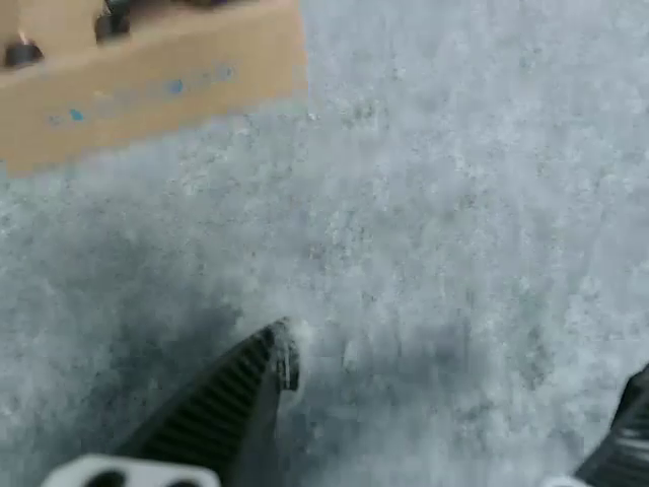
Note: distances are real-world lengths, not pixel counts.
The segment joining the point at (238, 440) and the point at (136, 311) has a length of eleven centimetres.
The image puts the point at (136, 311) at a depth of eighteen centimetres.
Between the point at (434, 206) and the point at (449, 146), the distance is three centimetres.
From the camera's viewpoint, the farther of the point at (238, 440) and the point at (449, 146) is the point at (449, 146).
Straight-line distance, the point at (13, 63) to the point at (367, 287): twenty-one centimetres.
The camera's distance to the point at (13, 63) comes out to twenty-three centimetres.
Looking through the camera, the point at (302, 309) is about seventeen centimetres away.
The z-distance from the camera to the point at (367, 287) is eighteen centimetres.
